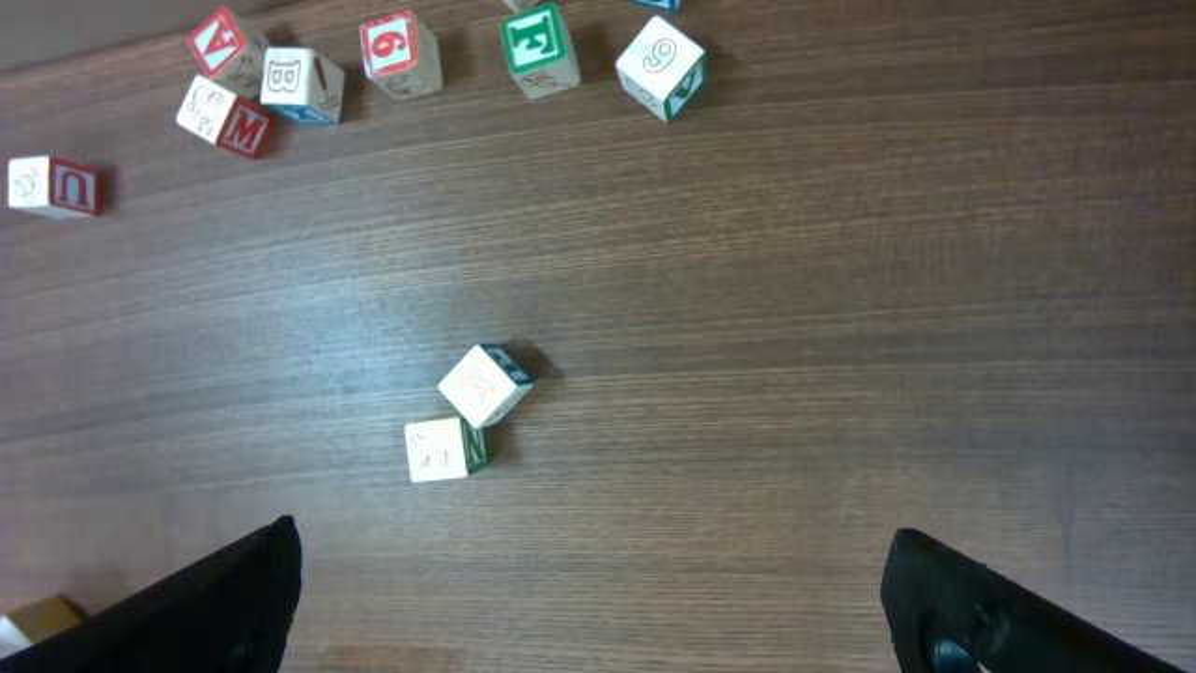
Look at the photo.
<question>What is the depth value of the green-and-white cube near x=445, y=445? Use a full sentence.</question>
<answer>The green-and-white cube near x=445, y=445 has a depth from the camera of 29.7 cm.</answer>
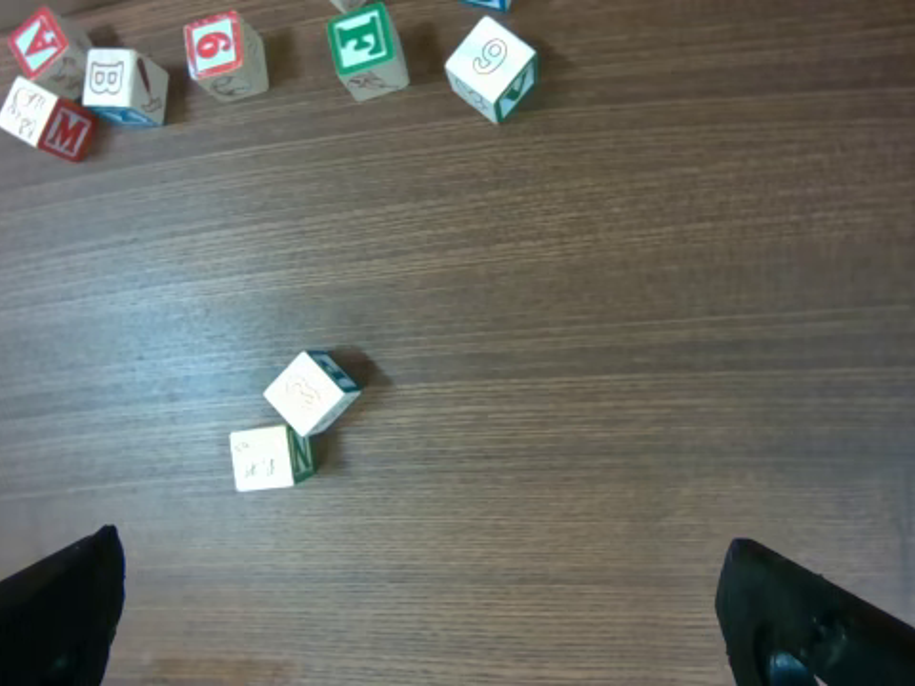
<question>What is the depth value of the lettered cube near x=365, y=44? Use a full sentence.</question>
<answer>The lettered cube near x=365, y=44 has a depth from the camera of 29.2 cm.</answer>
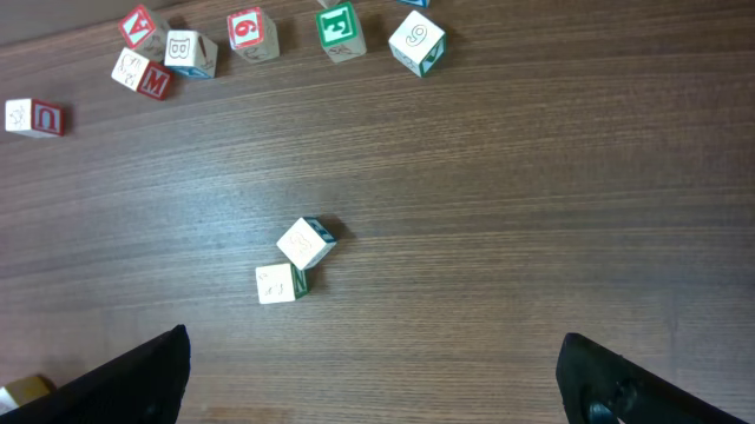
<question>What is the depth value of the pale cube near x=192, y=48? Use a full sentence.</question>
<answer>The pale cube near x=192, y=48 has a depth from the camera of 31.8 cm.</answer>
